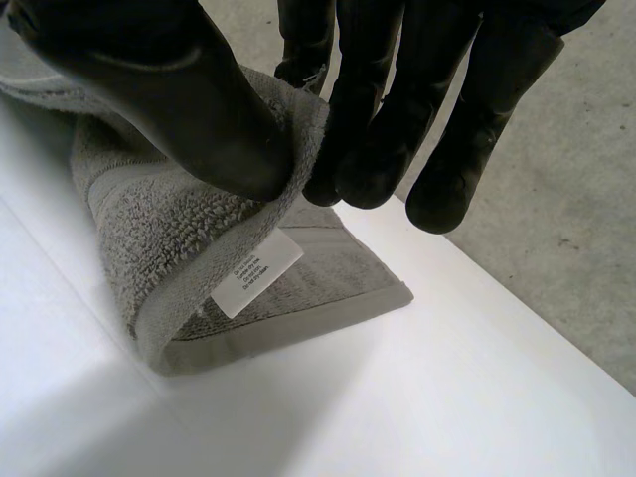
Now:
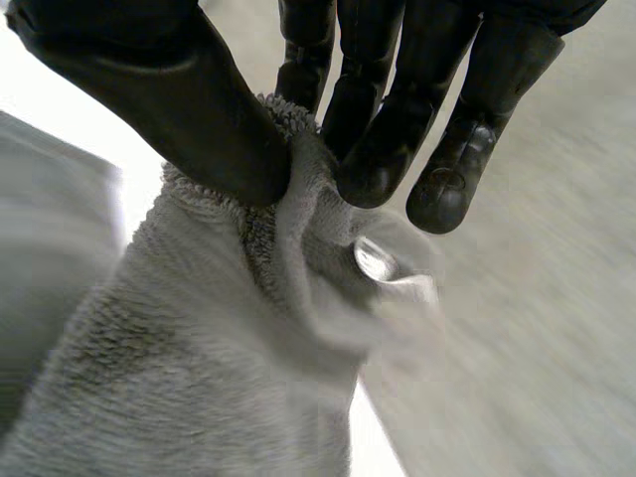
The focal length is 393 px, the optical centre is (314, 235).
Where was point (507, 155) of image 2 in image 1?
out of view
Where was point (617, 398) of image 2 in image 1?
[630, 108]
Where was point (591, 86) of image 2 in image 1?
out of view
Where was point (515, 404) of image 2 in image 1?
[546, 159]
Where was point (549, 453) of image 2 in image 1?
[587, 184]
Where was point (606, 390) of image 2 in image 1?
[619, 106]
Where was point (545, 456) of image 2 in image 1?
[585, 188]
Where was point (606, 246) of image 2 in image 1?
out of view
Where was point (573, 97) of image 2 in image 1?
out of view
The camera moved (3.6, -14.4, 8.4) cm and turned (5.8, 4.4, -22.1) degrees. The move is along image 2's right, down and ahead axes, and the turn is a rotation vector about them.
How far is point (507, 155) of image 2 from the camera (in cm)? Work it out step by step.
In image 1: out of view, so can't triangulate
Depth ≈ 52.2 cm
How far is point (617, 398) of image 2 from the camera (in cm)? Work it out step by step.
In image 1: (630, 108)
Lens distortion: small
With the camera's turn undone = (630, 108) rotated by (-5.8, -4.4, 22.1) degrees = (596, 268)
Parallax in y = 268 − 398 = -130 px
Pixels from centre = 268 − 235 = 33 px
Depth = (focal length × move down − pixels from centre × move ahead) / parallax = (393 × (-14.4) − 33 × 8.4) / (-130) = (-5659.2 − 277.2) / (-130) = -5936.4 / (-130) = 45.7 cm
